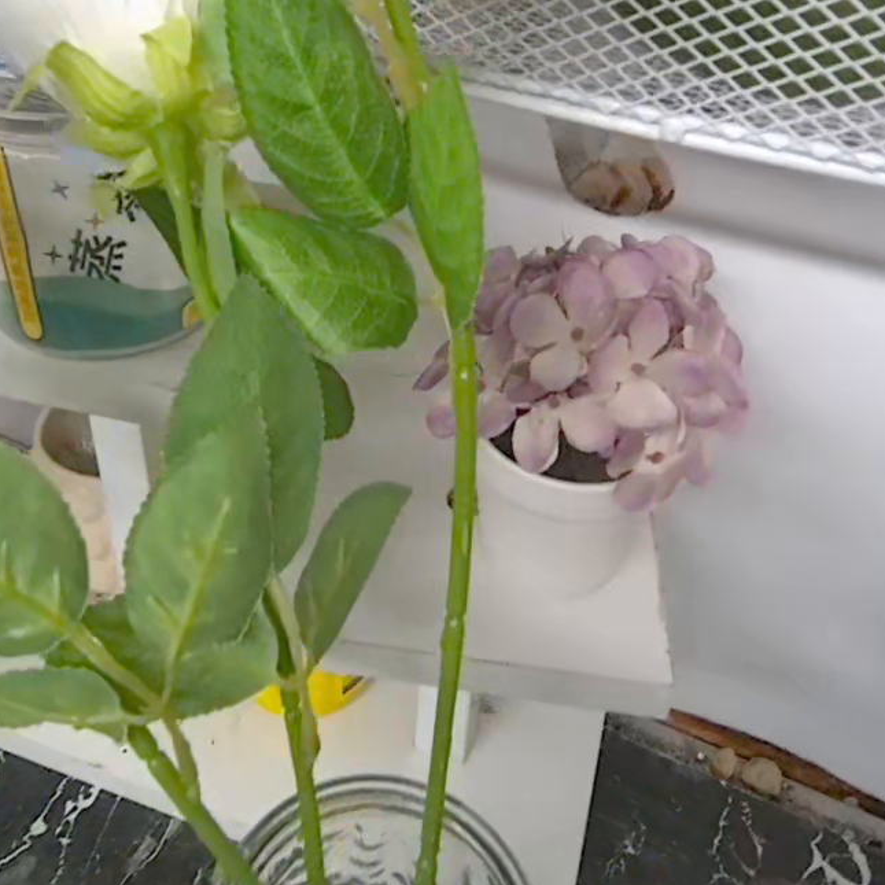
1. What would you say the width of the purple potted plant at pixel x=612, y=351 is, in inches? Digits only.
3.2
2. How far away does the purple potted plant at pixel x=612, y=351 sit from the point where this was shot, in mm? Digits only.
267
